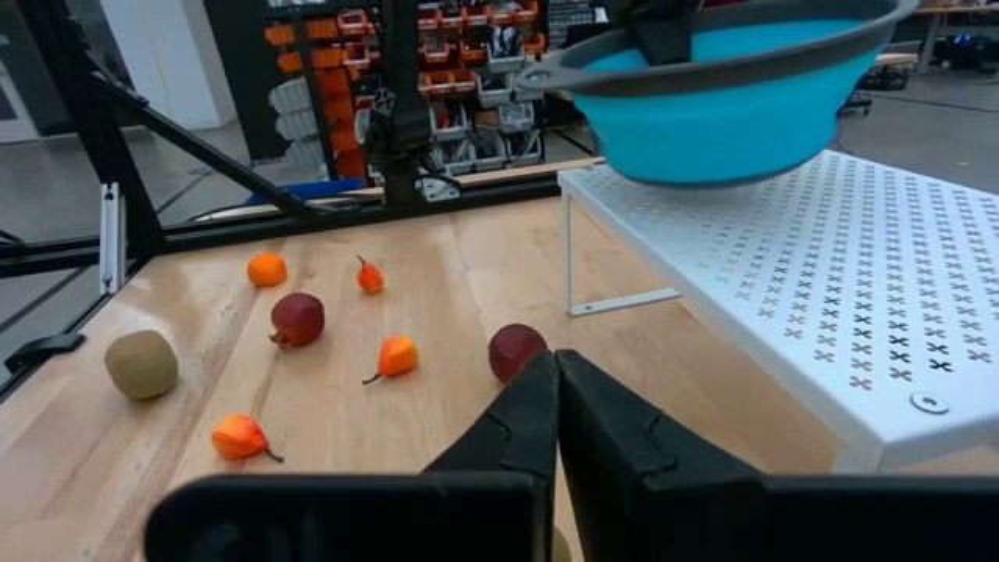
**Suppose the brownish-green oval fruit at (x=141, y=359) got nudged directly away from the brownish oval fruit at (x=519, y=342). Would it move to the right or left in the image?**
left

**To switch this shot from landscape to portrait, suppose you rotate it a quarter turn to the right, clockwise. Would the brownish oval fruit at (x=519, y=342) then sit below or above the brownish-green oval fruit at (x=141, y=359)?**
below

